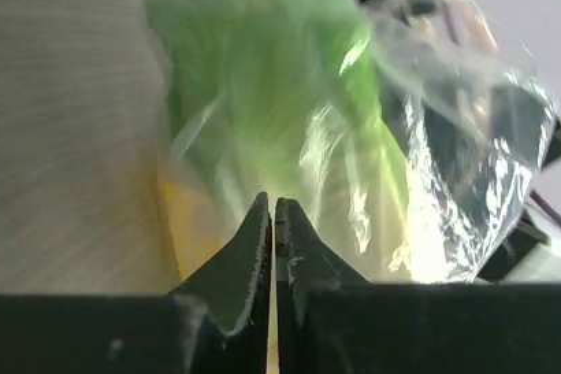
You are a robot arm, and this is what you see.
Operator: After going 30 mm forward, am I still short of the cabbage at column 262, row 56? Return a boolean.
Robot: true
